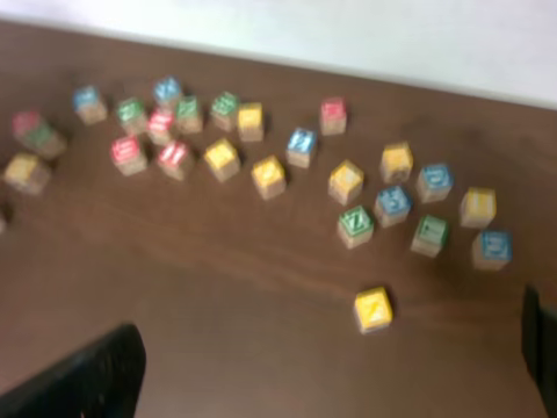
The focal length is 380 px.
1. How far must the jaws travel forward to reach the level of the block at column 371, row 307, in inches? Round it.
approx. 9 in
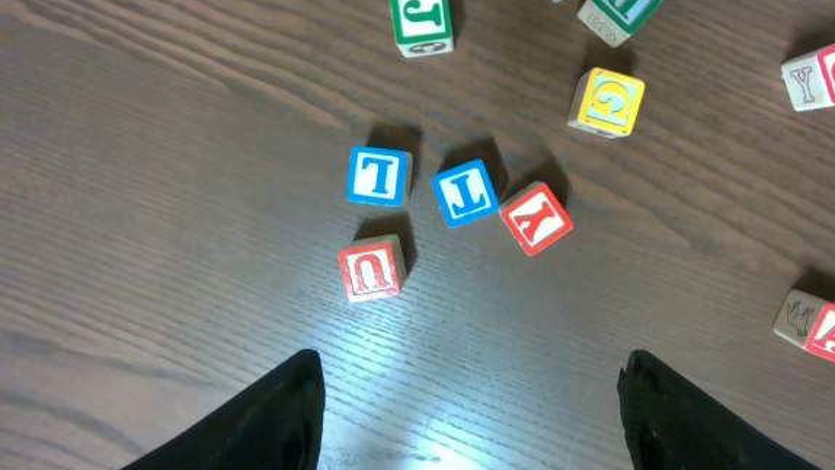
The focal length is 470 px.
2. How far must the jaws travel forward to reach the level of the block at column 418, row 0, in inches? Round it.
approx. 8 in
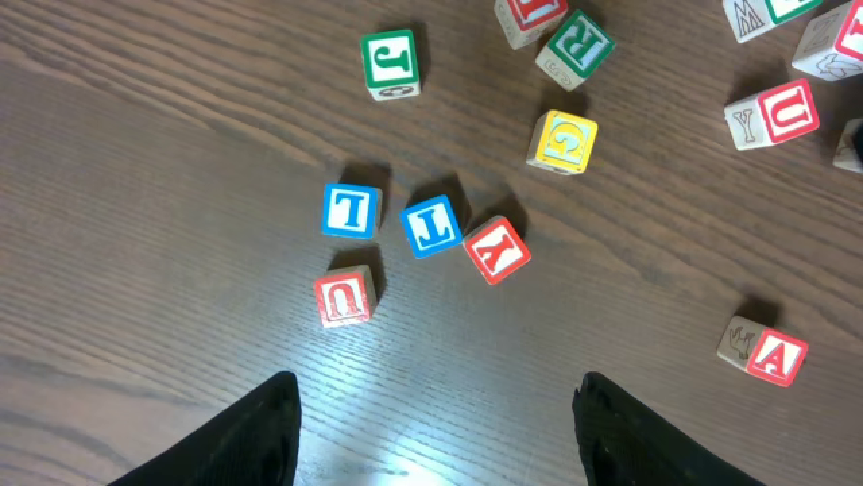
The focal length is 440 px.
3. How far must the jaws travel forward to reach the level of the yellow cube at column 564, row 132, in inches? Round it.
approx. 7 in
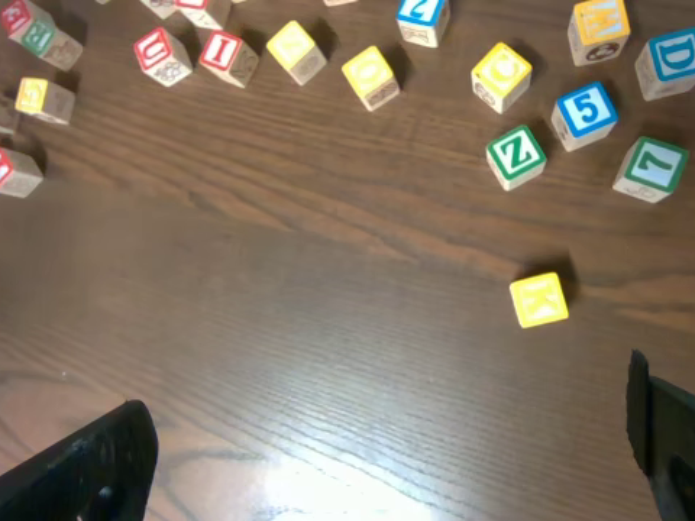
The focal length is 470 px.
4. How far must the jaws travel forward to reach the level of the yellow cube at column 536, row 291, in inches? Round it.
approx. 8 in
